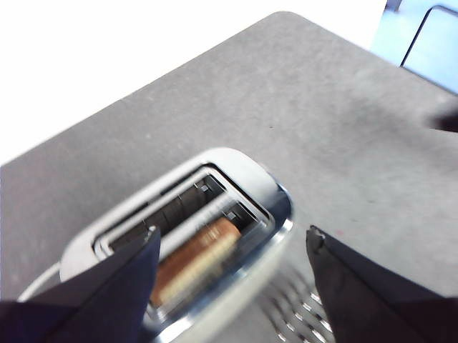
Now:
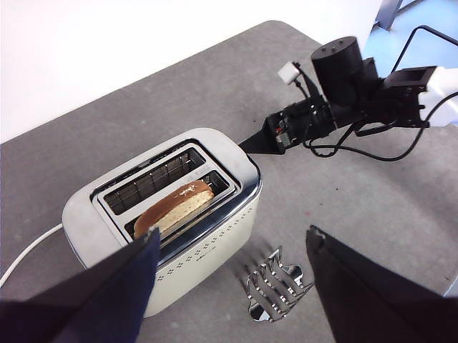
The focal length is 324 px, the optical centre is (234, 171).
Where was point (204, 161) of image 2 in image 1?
[224, 189]
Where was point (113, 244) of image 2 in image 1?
hidden
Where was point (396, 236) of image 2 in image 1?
[443, 254]
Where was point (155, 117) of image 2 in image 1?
[161, 129]
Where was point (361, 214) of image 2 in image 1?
[401, 230]
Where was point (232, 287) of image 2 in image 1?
[262, 327]
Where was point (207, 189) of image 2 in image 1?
[233, 231]
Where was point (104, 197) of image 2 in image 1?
[108, 242]
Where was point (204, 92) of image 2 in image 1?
[212, 97]
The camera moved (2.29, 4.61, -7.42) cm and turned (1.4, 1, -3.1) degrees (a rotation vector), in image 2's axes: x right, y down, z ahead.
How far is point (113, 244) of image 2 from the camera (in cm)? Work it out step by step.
Same point in image 1: hidden, so can't triangulate
Depth by eye ≈ 38.2 cm
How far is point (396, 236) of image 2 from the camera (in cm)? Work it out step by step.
Same point in image 1: (443, 254)
Lens distortion: small
Corrected for the turn = (443, 254) rotated by (-1.4, -1, 3.1) degrees = (432, 273)
Parallax in y = 273 − 236 = 37 px
Pixels from centre = 273 − 171 = 102 px
Depth = (focal length × move down − pixels from centre × move ahead) / parallax = (324 × 4.61 − 102 × (-7.42)) / 37 = (1493.64 − (-756.84)) / 37 = 2250.48 / 37 = 60.8 cm
